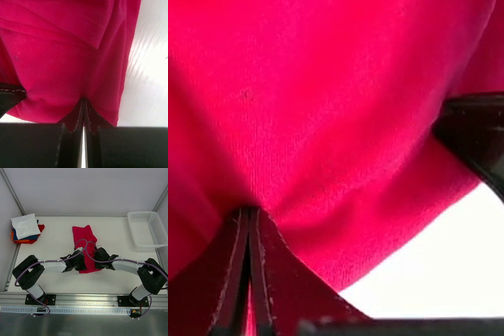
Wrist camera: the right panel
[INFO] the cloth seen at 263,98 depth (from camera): 133 mm.
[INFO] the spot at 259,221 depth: 130 mm.
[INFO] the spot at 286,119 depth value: 140 mm.
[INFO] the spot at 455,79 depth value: 181 mm.
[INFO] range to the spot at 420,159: 186 mm.
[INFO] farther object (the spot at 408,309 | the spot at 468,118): The spot at 408,309.
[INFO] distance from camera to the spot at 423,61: 166 mm.
